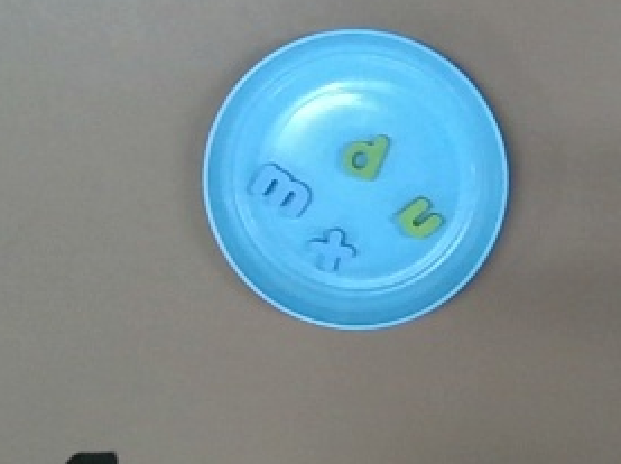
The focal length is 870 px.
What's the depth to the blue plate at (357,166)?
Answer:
589 millimetres.
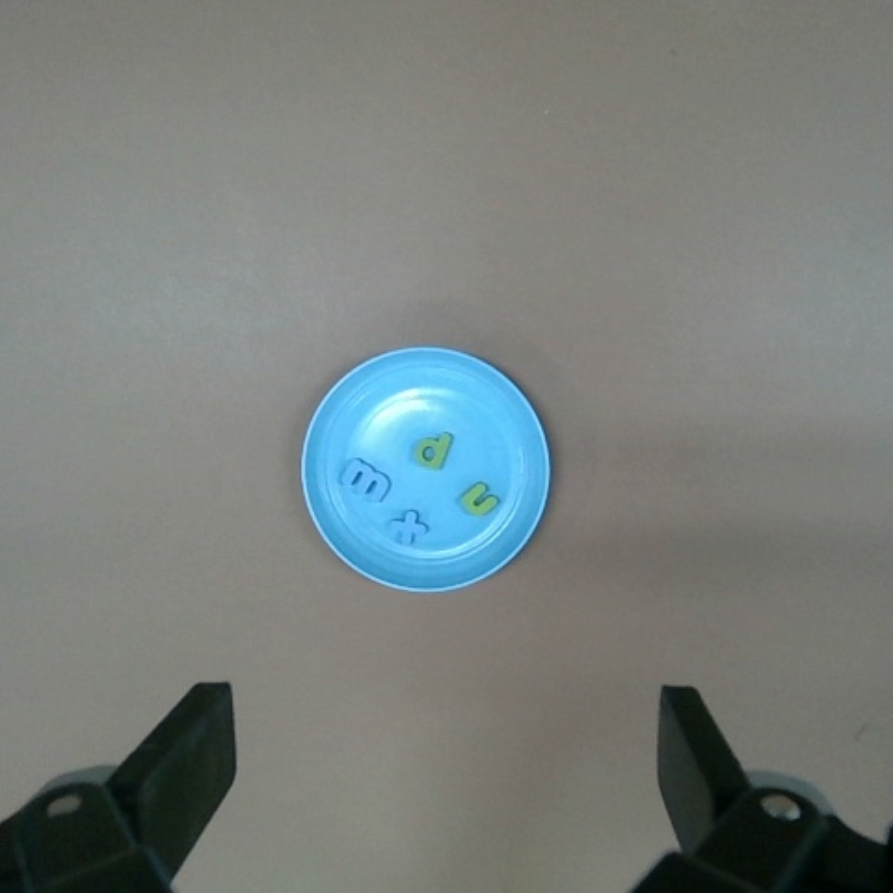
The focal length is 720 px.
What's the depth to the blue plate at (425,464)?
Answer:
600 millimetres.
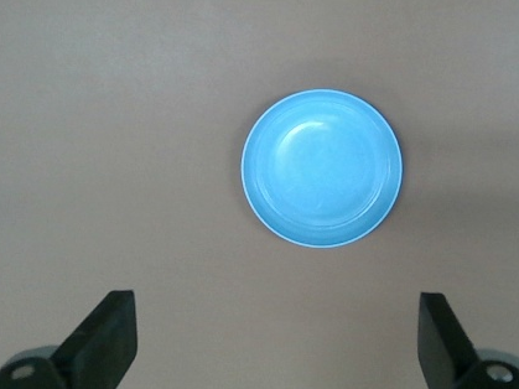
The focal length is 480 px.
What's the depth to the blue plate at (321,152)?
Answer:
615 millimetres.
